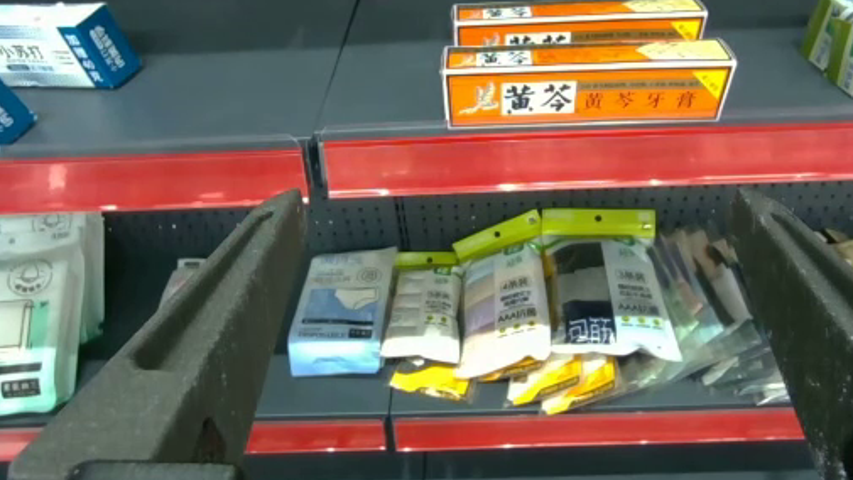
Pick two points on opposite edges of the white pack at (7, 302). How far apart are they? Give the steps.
Real size ≈ 23.5 cm
Endpoints: (7, 235), (7, 413)
Size in pixels = 413 − 235 = 178 px
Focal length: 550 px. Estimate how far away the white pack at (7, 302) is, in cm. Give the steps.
Distance from the camera = focal length × real size ÷ size in pixels = 550 × 23.5 ÷ 178 = 72.6 cm
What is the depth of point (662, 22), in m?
0.40
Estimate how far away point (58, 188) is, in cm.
38.2
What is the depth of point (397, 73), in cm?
44.3
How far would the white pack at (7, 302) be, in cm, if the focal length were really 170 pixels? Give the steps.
Distance from the camera = focal length × real size ÷ size in pixels = 170 × 23.5 ÷ 178 = 22.4 cm
